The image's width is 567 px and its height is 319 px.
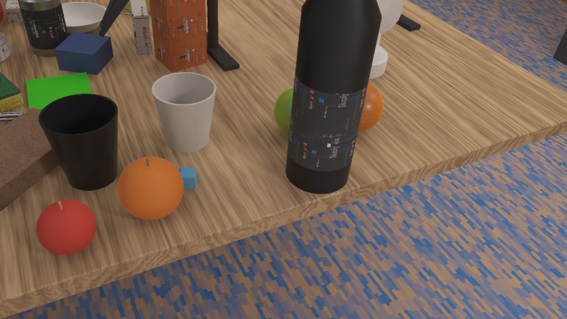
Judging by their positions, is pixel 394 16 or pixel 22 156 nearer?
pixel 22 156

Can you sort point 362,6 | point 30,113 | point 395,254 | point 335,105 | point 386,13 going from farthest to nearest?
1. point 395,254
2. point 386,13
3. point 30,113
4. point 335,105
5. point 362,6

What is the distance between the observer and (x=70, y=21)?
3.208 ft

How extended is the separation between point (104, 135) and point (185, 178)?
11.1 cm

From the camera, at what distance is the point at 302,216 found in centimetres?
64.4

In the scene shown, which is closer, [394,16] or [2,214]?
[2,214]

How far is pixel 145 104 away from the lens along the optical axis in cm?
78.0

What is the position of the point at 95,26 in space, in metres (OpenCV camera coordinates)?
(-0.362, -0.256, 0.938)

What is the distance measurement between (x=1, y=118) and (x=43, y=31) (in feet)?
0.682

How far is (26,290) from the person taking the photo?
502mm

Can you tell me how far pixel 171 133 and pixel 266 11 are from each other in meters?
0.536

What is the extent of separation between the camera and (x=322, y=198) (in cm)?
64.3

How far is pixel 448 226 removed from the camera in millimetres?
1592

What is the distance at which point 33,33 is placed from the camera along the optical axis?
2.768ft

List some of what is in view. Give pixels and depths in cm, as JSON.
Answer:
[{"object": "box", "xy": [141, 26], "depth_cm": 87.0}, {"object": "tile", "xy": [56, 88], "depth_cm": 78.4}, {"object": "cup", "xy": [188, 118], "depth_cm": 64.5}, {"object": "bowl", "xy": [82, 16], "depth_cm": 99.5}]

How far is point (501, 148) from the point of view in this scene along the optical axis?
2.578ft

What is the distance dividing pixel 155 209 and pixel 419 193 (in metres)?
1.312

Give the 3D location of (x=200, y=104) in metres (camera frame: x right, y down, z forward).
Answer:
(-0.109, -0.072, 0.638)
